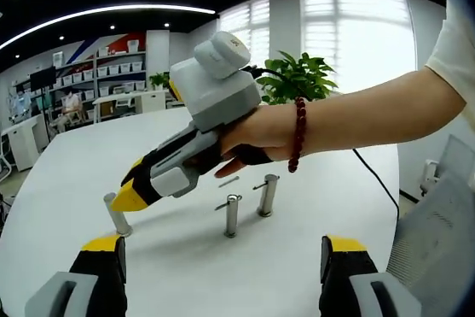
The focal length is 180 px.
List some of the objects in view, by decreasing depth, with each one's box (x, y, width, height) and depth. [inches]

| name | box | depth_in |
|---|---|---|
| white storage bin | [131, 62, 11, 10] | 158.9 |
| white storage bin | [120, 62, 10, 11] | 152.5 |
| white storage bin | [127, 39, 12, 14] | 147.6 |
| white storage bin | [97, 66, 11, 11] | 139.8 |
| green potted plant | [257, 51, 80, 53] | 27.8 |
| red bead bracelet | [288, 97, 18, 76] | 5.4 |

